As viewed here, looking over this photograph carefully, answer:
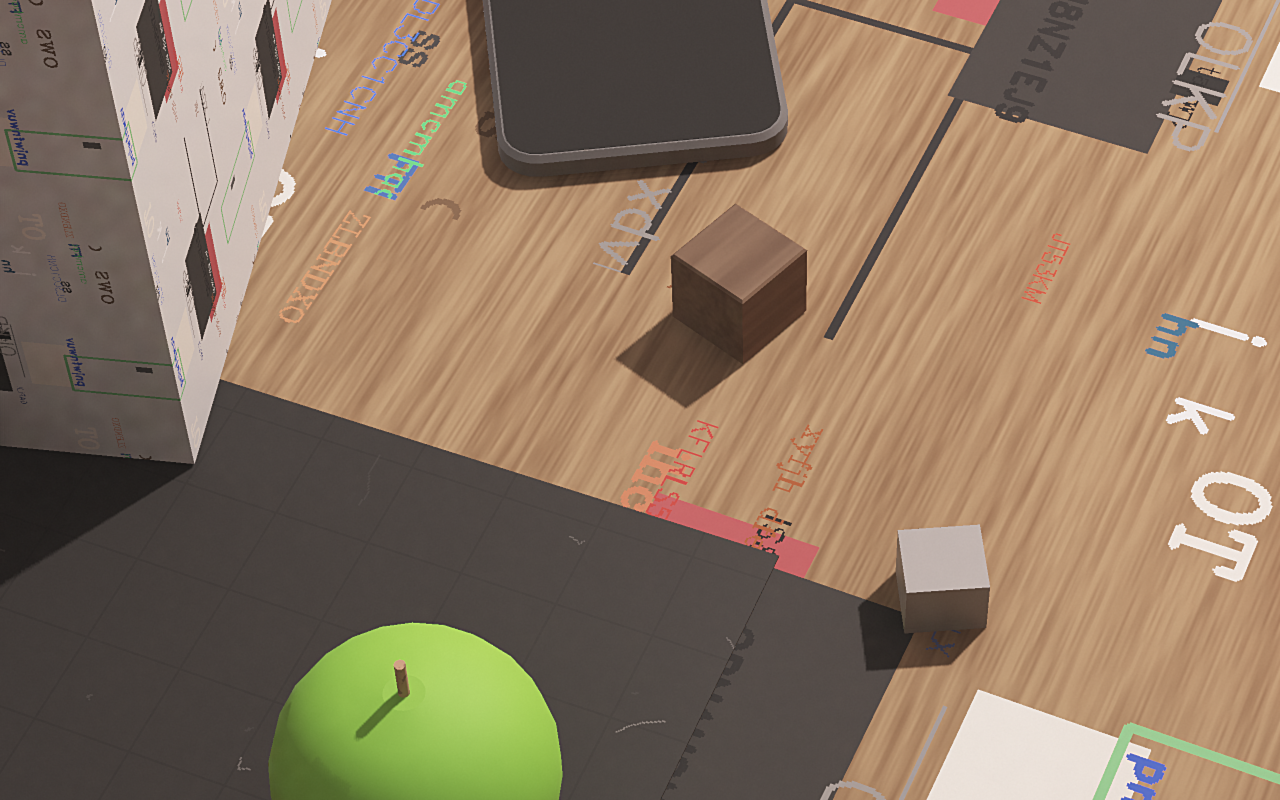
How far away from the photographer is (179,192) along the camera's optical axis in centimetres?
73.8

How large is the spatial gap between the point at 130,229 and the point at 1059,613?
231 millimetres

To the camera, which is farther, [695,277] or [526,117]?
[526,117]

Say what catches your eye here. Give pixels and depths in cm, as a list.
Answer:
- cube (739, 283): 77.6 cm

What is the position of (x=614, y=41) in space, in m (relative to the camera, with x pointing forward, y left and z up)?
(0.854, 0.007, 0.096)

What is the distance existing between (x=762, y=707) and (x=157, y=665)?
140mm

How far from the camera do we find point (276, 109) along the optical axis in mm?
825

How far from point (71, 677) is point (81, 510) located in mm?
49

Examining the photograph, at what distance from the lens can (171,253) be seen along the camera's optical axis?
0.736m

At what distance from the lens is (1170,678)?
727mm

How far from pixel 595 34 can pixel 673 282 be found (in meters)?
0.097

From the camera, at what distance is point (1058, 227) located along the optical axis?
817 mm

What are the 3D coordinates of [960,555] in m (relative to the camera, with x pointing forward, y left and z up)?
(0.731, -0.074, -0.036)

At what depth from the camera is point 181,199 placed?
0.740 meters

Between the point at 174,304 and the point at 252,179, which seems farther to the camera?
the point at 252,179

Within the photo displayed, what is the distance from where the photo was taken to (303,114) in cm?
85.2

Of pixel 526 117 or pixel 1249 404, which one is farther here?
pixel 526 117

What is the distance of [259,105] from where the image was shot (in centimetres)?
80.7
